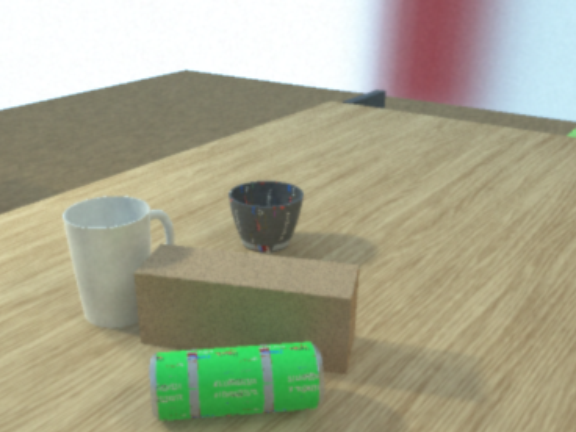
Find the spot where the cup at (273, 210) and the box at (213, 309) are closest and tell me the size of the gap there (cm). 14.0
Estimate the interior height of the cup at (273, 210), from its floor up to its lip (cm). 6.3
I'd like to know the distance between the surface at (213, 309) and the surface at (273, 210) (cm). 20.8
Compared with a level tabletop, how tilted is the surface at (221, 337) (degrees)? 90
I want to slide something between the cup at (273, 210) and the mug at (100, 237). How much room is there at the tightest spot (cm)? 10.3
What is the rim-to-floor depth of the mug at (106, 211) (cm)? 10.9
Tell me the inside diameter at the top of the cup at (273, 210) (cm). 8.6
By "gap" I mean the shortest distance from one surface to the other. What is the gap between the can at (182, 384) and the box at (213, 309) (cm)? 1.8
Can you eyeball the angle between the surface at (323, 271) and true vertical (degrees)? 90
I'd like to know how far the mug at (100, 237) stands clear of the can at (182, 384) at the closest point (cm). 11.2
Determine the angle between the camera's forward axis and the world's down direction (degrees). 67
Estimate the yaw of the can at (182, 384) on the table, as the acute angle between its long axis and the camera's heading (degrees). 80
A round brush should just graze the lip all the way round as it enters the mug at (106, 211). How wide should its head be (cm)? 8.1
